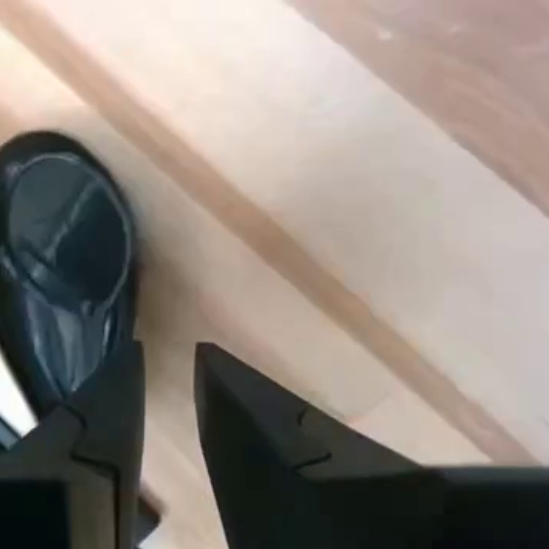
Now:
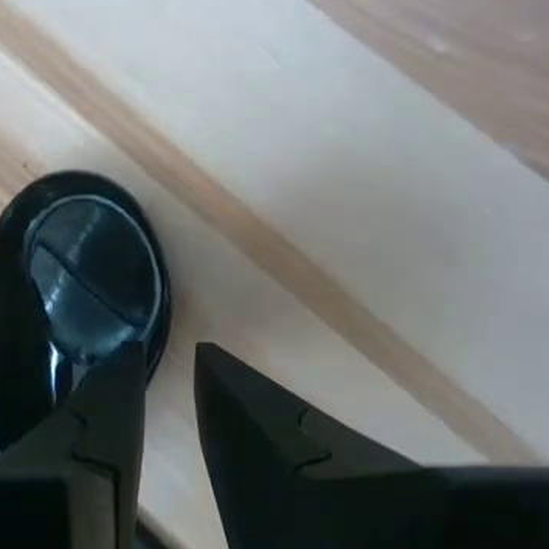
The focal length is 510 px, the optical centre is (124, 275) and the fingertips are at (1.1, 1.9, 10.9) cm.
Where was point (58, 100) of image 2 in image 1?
[50, 73]
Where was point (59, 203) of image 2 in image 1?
[34, 162]
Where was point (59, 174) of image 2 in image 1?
[33, 133]
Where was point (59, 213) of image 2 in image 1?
[34, 171]
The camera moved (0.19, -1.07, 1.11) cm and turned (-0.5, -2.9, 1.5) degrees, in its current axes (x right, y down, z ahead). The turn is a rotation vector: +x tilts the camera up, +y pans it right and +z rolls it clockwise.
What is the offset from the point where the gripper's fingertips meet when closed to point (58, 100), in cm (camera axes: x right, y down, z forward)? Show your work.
In image 1: (50, 73)
Lens distortion: small
With the camera's turn undone = (50, 73) rotated by (0.5, 2.9, -1.5) degrees = (71, 71)
Parallax in y = 71 - 100 = -29 px
Pixels from centre = 71 - 275 = -204 px
Depth = (focal length * move down - pixels from centre * move ahead) / parallax = (510 * (-1.07) - (-204) * 1.11) / (-29) = (-545.7 - (-226.44)) / (-29) = -319.26 / (-29) = 11.0 cm
Right of the camera = (x - centre x) * depth / focal length = (58 - 124) * 11.0 / 510 = -1.4 cm
Down from the camera = (y - centre y) * depth / focal length = (100 - 275) * 11.0 / 510 = -3.8 cm
From the fingertips = (right, down, depth) - fingertips = (-1.4, -3.8, 11.0) - (1.1, 1.9, 10.9) = (-2.5, -5.7, 0.1) cm
If I closed now, would that point be between the fingertips? no
